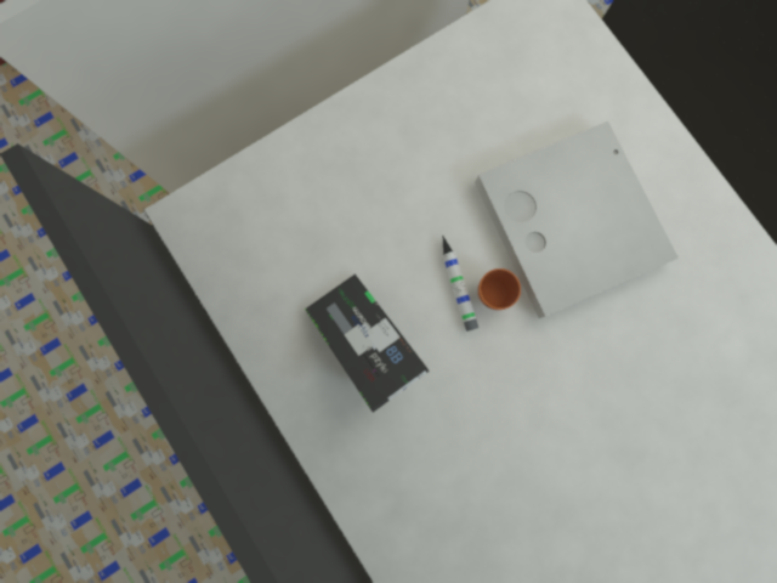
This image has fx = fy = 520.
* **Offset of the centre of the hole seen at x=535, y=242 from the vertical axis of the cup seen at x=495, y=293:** 8.4 cm
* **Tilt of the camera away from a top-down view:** 8 degrees
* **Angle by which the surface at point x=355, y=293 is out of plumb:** 65 degrees
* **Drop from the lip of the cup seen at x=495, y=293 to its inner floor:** 4.0 cm
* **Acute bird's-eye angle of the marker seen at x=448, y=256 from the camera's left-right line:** 74 degrees
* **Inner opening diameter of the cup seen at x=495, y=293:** 5.0 cm
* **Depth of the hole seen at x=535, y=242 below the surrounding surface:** 0.7 cm
